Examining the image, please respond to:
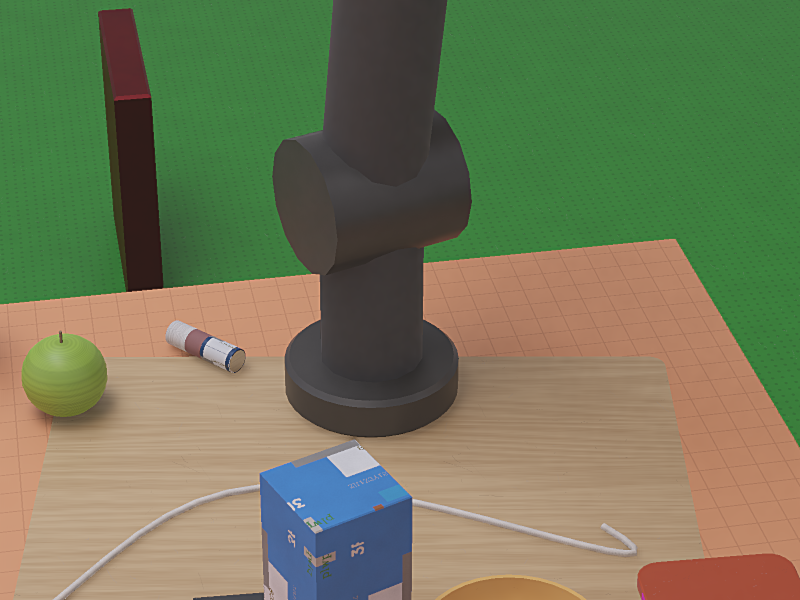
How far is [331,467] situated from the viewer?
1326 millimetres

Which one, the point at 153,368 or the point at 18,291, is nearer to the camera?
the point at 153,368

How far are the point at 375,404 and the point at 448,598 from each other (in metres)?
0.245

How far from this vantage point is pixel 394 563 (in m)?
1.321

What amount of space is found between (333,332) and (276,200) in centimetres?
11.2

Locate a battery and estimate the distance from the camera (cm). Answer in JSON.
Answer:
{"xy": [205, 346], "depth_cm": 173.8}

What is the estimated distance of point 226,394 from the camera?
171.1cm

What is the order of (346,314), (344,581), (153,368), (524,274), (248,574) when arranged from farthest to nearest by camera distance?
(524,274)
(153,368)
(346,314)
(248,574)
(344,581)

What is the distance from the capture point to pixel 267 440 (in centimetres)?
165.9

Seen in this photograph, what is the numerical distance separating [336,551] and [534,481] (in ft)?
1.169

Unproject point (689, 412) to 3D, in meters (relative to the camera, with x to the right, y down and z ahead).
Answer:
(0.230, 0.089, 1.694)

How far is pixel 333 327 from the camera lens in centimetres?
165.2

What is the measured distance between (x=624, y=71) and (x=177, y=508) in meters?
2.304

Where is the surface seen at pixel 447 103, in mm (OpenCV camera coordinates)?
(81, -335, 3635)

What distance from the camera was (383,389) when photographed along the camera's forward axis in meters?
1.657

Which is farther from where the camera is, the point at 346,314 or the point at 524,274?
the point at 524,274

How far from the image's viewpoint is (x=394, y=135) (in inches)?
60.56

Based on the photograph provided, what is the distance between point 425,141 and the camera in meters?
1.567
